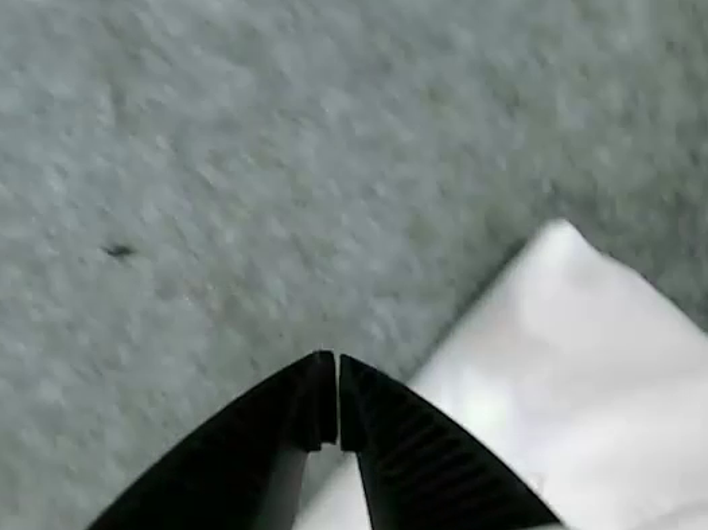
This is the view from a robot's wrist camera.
whats closer to the camera the surface at [283, 51] or the surface at [34, 289]
Format: JSON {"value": "surface at [283, 51]"}
From the camera, how far is the surface at [47, 250] (inches)? Format: JSON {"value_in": 6.8}
Depth to the surface at [614, 275], please. Report lengths in inches. Format: JSON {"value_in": 6.9}
Quick one: depth of the surface at [381, 350] (inches)? Format: JSON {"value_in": 7.4}
The surface at [273, 51] is how far from the camera (inches)? Format: JSON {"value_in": 6.0}
